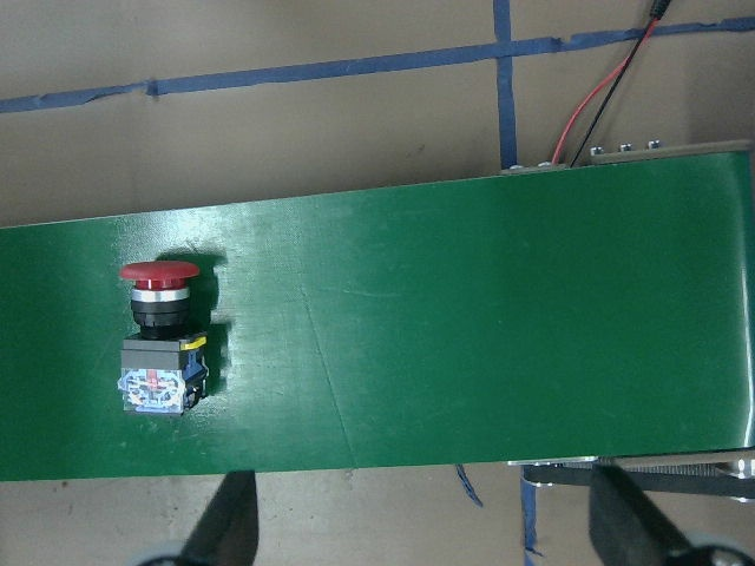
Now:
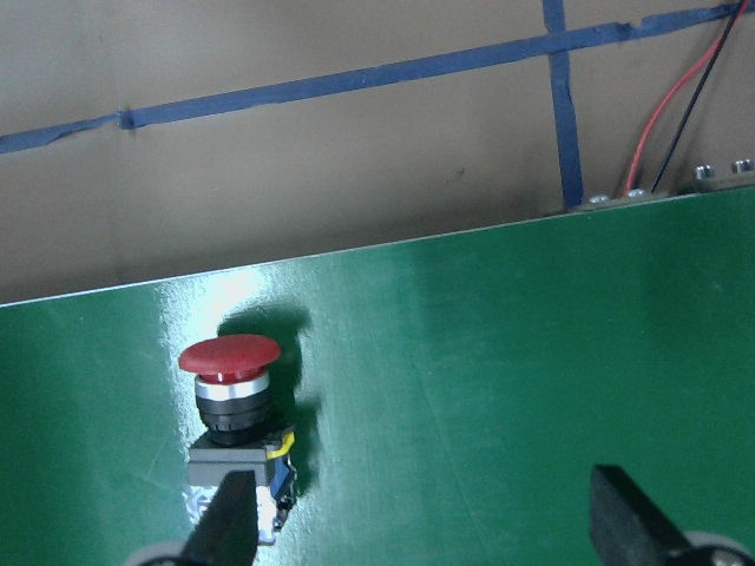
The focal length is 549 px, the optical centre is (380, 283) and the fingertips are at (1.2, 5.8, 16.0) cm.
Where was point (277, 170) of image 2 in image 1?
[271, 136]
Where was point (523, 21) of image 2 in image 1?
[477, 31]
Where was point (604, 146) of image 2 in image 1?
[536, 135]
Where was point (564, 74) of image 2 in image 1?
[507, 75]
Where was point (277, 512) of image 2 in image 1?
[187, 392]
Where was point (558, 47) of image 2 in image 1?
[504, 53]
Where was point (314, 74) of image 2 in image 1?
[308, 61]
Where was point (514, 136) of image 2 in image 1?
[465, 121]
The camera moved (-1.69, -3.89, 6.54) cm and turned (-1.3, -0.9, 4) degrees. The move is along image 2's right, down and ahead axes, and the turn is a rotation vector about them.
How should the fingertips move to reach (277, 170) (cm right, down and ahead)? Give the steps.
Same point in image 1: (271, 136)
Lens distortion: small
With the camera's turn undone = (271, 136) rotated by (1.3, 0.9, -4) degrees = (269, 131)
Parallax in y = 131 − 170 = -39 px
Pixels from centre = 131 − 283 = -152 px
Depth = (focal length × move down − pixels from centre × move ahead) ÷ parallax = (549 × (-3.89) − (-152) × 6.54) ÷ (-39) = (-2135.61 − (-994.08)) ÷ (-39) = -1141.53 ÷ (-39) = 29.3 cm
Right of the camera = (x − centre x) × depth ÷ focal length = (277 − 380) × 29.3 ÷ 549 = -5.5 cm
Down from the camera = (y − centre y) × depth ÷ focal length = (170 − 283) × 29.3 ÷ 549 = -6.0 cm
Offset = (right, down, depth) − fingertips = (-5.5, -6.0, 29.3) − (1.2, 5.8, 16.0) = (-6.7, -11.8, 13.3) cm
Would the fingertips close on that exact spot? no
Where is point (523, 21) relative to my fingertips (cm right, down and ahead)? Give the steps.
Same point in image 1: (477, 31)
Lens distortion: small
With the camera's turn undone = (477, 31) rotated by (1.3, 0.9, -4) degrees = (469, 8)
Parallax in x = 469 − 523 = -54 px
Pixels from centre = 469 − 380 = 89 px
Depth = (focal length × move right − pixels from centre × move ahead) ÷ parallax = (549 × (-1.69) − 89 × 6.54) ÷ (-54) = (-927.81 − 582.06) ÷ (-54) = -1509.87 ÷ (-54) = 28.0 cm
Right of the camera = (x − centre x) × depth ÷ focal length = (523 − 380) × 28.0 ÷ 549 = 7.3 cm
Down from the camera = (y − centre y) × depth ÷ focal length = (21 − 283) × 28.0 ÷ 549 = -13.4 cm
Offset = (right, down, depth) − fingertips = (7.3, -13.4, 28.0) − (1.2, 5.8, 16.0) = (6.1, -19.2, 12.0) cm
Would the fingertips close on that exact spot? no
